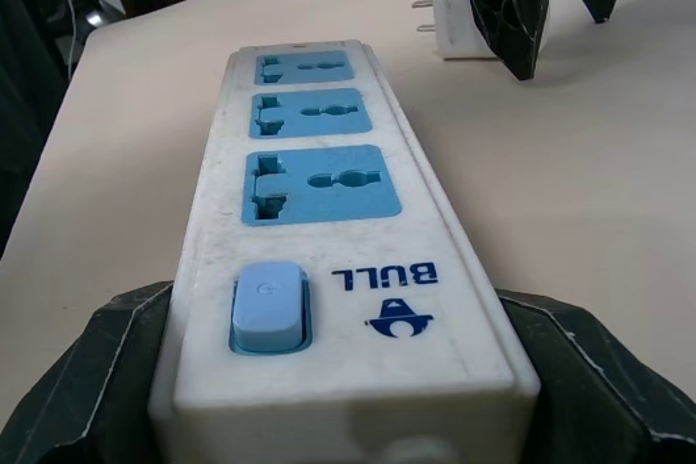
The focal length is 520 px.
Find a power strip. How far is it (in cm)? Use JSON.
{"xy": [342, 355], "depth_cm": 7.3}
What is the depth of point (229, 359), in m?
0.074
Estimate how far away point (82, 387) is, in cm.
6.1
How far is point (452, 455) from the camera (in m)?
0.072
